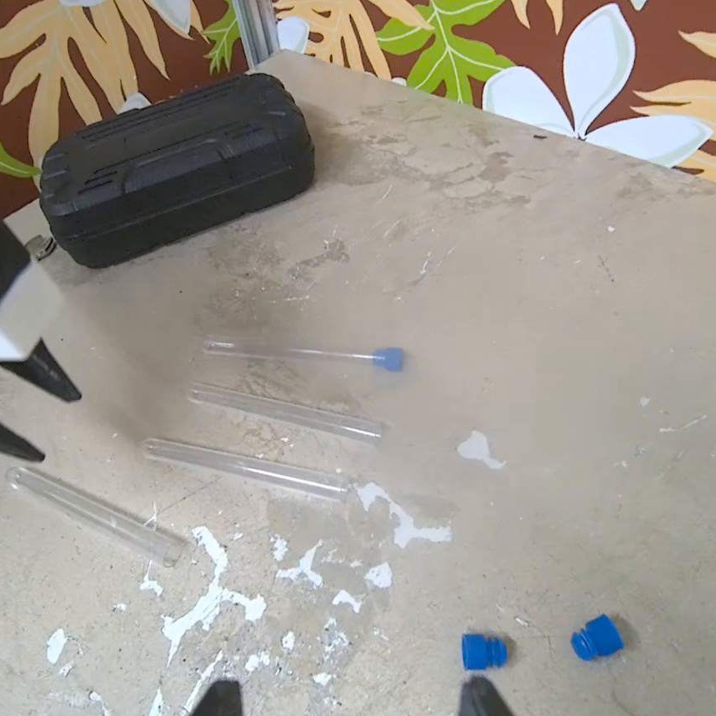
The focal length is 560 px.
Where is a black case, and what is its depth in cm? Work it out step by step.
Position in the image: (202, 158)
Endpoints: (46, 216), (303, 118)
Span in the image = sqrt((303 - 46)^2 + (216 - 118)^2) = 275 px
Physical span: about 24.0 cm
Distance from the camera = focal length * physical span / span in the image = 560 * 24.0 / 275 = 48.9 cm
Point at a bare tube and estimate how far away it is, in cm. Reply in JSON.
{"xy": [279, 474], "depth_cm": 36.2}
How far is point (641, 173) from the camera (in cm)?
49.2
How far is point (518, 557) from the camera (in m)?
0.313
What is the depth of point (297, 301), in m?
0.465
